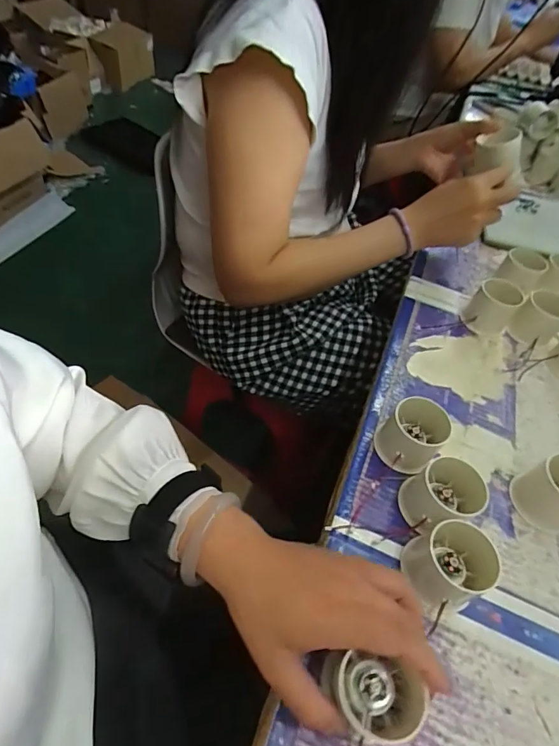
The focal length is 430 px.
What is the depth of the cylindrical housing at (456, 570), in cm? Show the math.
Endpoints: (413, 588), (490, 540)
Physical size ~ 7.0 cm
Size in the image = sqrt((490 - 413)**2 + (588 - 540)**2) = 91 px
Depth = focal length * physical size / size in the image = 430 * 7.0 / 91 = 33.1 cm
